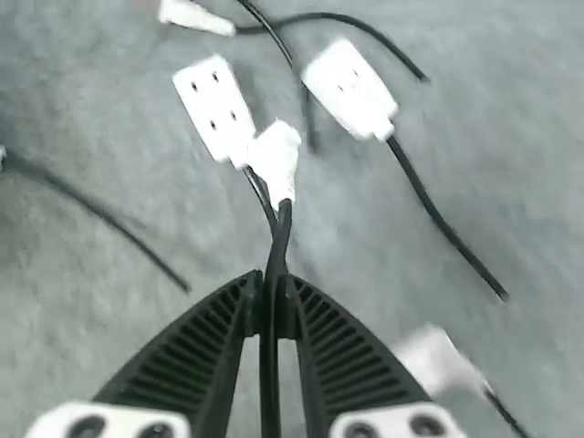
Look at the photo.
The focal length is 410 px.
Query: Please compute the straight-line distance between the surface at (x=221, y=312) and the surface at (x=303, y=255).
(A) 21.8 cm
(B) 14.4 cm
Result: B
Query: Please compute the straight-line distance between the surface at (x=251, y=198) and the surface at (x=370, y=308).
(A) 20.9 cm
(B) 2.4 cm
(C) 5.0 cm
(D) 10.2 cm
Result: D
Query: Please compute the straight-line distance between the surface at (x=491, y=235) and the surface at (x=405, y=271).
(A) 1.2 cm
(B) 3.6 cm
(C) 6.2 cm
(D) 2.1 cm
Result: C
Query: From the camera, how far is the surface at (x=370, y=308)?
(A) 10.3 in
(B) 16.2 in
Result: A
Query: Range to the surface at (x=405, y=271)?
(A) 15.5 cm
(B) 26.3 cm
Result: B
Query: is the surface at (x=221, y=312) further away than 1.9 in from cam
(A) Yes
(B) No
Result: A
